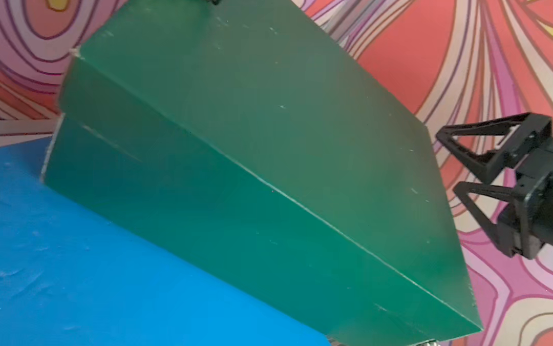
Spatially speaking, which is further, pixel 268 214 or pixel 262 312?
pixel 262 312

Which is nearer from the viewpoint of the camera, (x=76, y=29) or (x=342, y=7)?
(x=76, y=29)

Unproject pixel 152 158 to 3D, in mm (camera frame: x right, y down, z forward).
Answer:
(-76, -8, 205)

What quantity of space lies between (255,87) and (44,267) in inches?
7.14

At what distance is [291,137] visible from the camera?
9.85 inches

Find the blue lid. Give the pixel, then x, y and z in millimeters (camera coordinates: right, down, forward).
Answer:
(84, 290), at (-129, 74, 222)

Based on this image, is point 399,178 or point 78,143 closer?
point 78,143

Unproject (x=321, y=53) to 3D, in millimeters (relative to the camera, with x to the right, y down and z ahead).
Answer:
(46, -116, 363)

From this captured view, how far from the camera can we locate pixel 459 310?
28.0cm

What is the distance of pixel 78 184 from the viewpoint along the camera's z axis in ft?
0.75

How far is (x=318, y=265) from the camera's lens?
0.844 feet

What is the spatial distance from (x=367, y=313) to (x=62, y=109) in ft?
0.87

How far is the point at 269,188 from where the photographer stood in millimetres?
212

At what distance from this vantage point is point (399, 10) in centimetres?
59.7

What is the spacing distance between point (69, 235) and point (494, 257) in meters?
0.56

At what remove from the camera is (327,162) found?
0.872ft

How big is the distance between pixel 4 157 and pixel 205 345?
19.1 centimetres

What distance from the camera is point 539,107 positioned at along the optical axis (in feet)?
1.56
